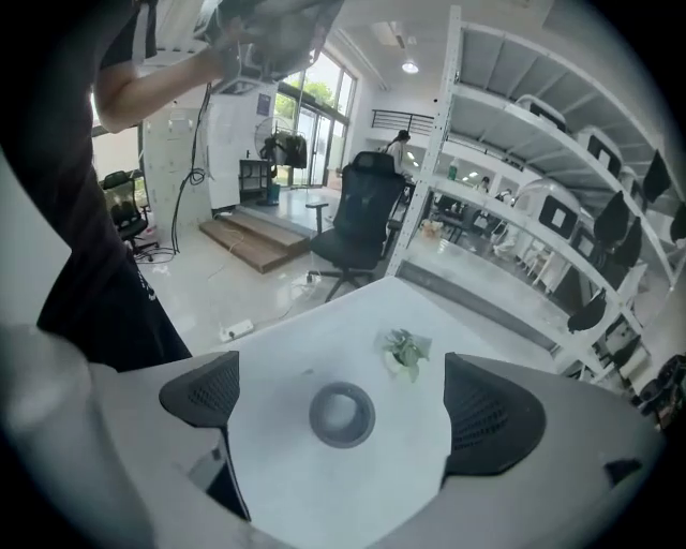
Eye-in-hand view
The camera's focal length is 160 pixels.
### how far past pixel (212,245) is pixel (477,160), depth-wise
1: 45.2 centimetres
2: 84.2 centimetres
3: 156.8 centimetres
3: 156.8 centimetres

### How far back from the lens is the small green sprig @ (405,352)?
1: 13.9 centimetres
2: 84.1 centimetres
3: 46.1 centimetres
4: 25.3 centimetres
4: 25.3 centimetres

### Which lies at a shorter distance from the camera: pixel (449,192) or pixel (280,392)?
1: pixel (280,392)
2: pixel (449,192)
1: pixel (280,392)

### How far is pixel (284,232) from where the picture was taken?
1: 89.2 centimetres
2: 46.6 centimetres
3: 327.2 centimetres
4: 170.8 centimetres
4: 170.8 centimetres

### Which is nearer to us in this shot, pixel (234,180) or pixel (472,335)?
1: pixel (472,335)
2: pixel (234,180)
1: pixel (472,335)

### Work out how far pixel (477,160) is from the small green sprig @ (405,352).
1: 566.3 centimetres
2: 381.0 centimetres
1: 566.3 centimetres

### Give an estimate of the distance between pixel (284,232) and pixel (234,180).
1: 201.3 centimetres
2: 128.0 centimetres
2: 128.0 centimetres

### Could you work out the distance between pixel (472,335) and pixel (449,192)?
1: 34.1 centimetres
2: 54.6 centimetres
2: 54.6 centimetres

